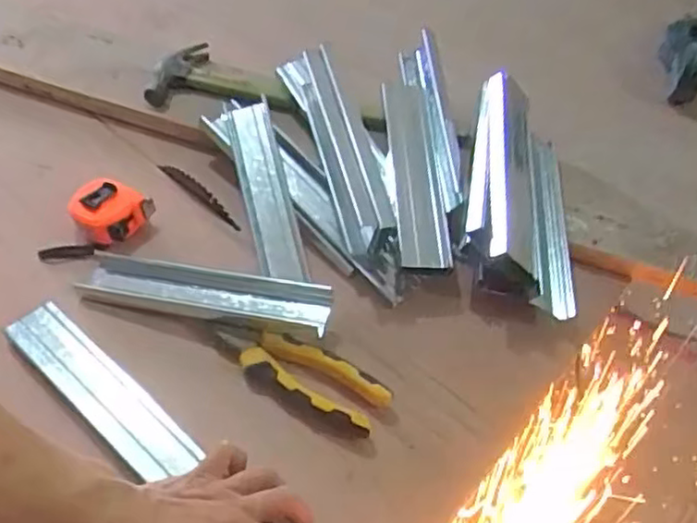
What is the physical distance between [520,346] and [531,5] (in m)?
0.738

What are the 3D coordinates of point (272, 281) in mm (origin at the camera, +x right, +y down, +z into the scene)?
(-72, 19, 639)

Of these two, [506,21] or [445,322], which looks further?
[506,21]

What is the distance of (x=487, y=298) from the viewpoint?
0.674 m

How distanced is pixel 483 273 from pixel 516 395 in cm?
12.0

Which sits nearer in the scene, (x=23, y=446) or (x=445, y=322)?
(x=23, y=446)

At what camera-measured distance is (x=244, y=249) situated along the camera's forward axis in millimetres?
699

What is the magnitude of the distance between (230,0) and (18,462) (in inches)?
35.83

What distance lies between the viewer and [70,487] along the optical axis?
1.361ft

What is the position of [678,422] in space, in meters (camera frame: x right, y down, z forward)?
(0.692, 0.338, 1.424)

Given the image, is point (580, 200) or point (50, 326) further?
point (580, 200)

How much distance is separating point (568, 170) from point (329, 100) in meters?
0.295

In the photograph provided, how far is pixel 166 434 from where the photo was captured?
556 mm

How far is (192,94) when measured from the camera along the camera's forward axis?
2.648ft

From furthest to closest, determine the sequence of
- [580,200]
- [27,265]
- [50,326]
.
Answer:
[580,200]
[27,265]
[50,326]

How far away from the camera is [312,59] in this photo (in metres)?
0.759

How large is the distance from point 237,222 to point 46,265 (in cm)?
19.2

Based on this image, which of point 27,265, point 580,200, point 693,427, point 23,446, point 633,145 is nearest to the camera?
point 23,446

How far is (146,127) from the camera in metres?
0.796

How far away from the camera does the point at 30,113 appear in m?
0.810

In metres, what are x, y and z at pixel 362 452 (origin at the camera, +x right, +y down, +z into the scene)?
(0.012, 0.161, 0.574)

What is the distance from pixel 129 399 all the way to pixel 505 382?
1.096 ft

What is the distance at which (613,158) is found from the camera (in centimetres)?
92.2
